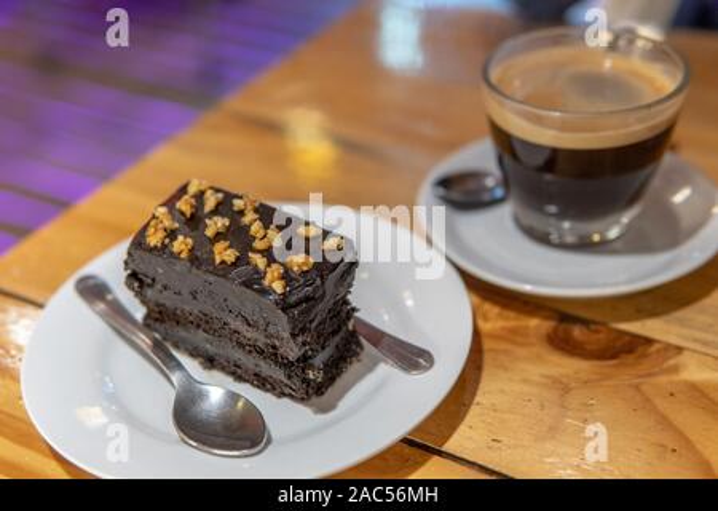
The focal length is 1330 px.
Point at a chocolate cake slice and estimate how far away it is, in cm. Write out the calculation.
Position in the image: (246, 289)
Opposite edges: (144, 225), (355, 358)
Span in pixels = sqrt((355 - 144)^2 + (358 - 225)^2) = 249 px
Real span: about 10.2 cm
Depth = focal length * real span / span in pixels = 1330 * 10.2 / 249 = 54.5 cm
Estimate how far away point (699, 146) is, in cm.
69.7
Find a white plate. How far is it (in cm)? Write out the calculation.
Position in the image: (303, 436)
Opposite edges: (26, 404), (466, 353)
Span in pixels = sqrt((466 - 26)^2 + (404 - 353)^2) = 443 px
Real span: about 17.8 cm
Depth = focal length * real span / span in pixels = 1330 * 17.8 / 443 = 53.4 cm
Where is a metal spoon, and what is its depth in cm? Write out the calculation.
Position in the image: (192, 396)
Opposite edges: (80, 278), (252, 454)
Span in pixels = sqrt((252 - 80)^2 + (454 - 278)^2) = 246 px
Real span: about 9.7 cm
Depth = focal length * real span / span in pixels = 1330 * 9.7 / 246 = 52.4 cm
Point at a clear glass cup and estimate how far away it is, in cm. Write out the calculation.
Position in the image: (581, 128)
Opposite edges: (556, 243), (613, 34)
Span in pixels = sqrt((613 - 556)^2 + (243 - 34)^2) = 217 px
Real span: about 10.0 cm
Depth = focal length * real span / span in pixels = 1330 * 10.0 / 217 = 61.3 cm
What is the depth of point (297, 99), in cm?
77.2
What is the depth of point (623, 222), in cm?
63.1
